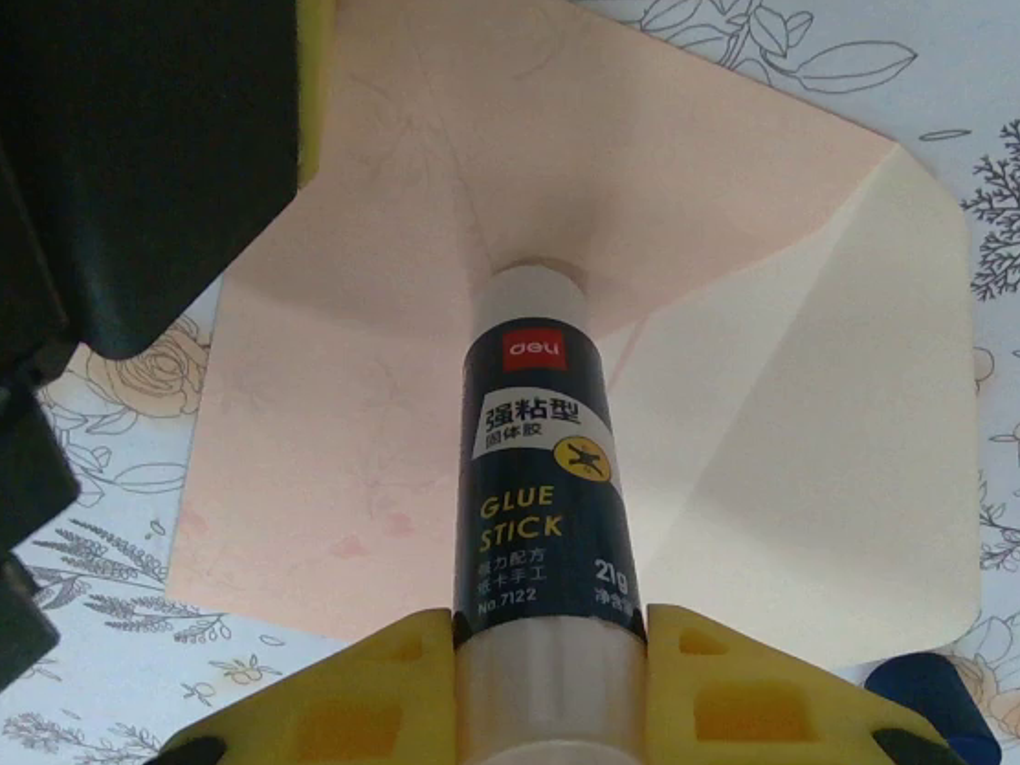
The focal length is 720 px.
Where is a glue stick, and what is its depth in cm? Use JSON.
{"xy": [551, 633], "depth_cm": 7.5}
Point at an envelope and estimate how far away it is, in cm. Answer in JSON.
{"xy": [765, 257], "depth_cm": 14.2}
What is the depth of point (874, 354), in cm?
15.2
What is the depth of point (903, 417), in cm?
15.9
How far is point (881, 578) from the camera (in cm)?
18.1
